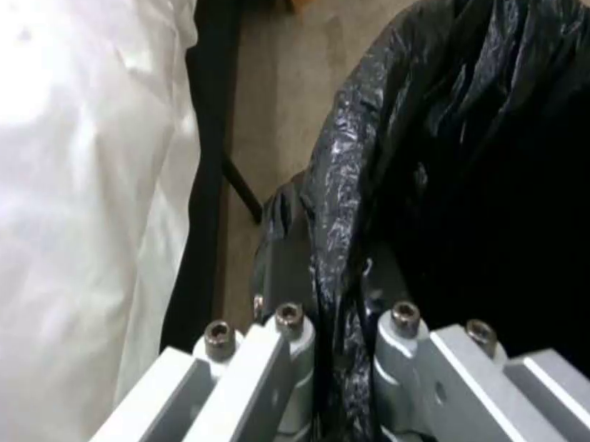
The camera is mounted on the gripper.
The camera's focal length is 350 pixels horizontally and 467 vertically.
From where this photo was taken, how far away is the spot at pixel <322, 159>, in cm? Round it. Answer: around 13 centimeters
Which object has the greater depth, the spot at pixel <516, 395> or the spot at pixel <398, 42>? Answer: the spot at pixel <398, 42>
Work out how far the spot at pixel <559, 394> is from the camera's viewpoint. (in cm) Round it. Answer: around 7 centimeters
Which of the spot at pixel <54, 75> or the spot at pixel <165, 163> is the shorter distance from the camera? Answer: the spot at pixel <54, 75>
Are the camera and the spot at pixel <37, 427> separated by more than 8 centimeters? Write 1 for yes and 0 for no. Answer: 1
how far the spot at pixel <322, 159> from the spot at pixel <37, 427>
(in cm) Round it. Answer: around 20 centimeters
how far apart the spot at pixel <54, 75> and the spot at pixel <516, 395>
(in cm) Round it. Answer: around 30 centimeters
